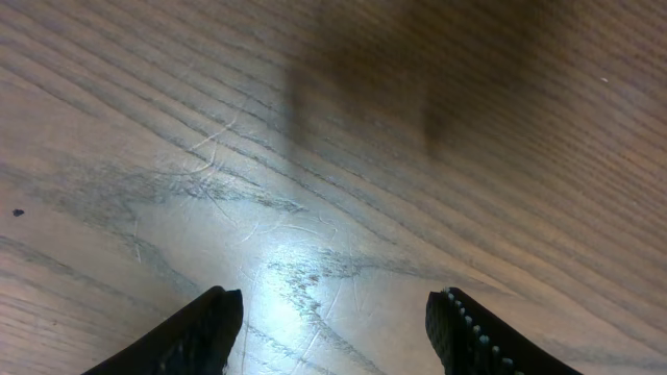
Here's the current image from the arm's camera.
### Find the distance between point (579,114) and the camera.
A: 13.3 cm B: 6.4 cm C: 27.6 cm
A: 13.3 cm

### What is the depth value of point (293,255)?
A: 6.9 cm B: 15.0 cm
B: 15.0 cm

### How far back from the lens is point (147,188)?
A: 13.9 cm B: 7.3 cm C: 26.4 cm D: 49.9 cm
A: 13.9 cm

